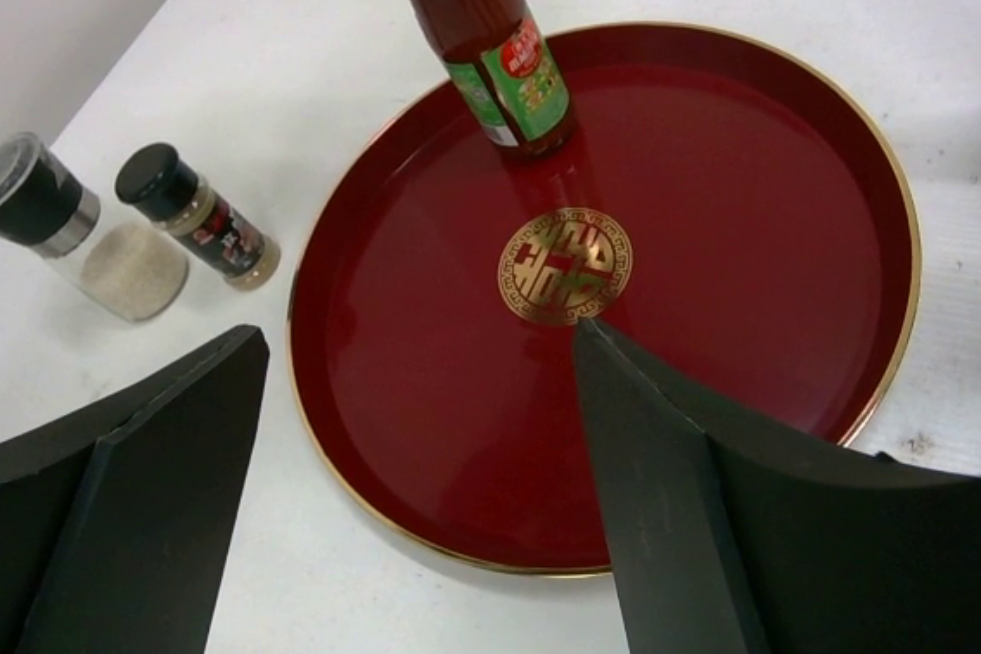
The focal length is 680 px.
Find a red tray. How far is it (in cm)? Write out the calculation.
Location: (724, 211)
Edges: (315, 440), (880, 136)
Apparent size = sqrt((880 - 315)**2 + (440 - 136)**2) = 642 px
True size ~ 29.2 cm
Distance from the camera = focal length * true size / apparent size = 680 * 29.2 / 642 = 30.9 cm
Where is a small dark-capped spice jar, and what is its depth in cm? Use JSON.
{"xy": [154, 182], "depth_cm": 36.5}
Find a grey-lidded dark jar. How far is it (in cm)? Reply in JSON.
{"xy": [16, 194], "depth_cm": 37.0}
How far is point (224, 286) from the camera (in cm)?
45.3
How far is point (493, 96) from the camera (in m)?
0.351
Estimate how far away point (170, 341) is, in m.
0.445
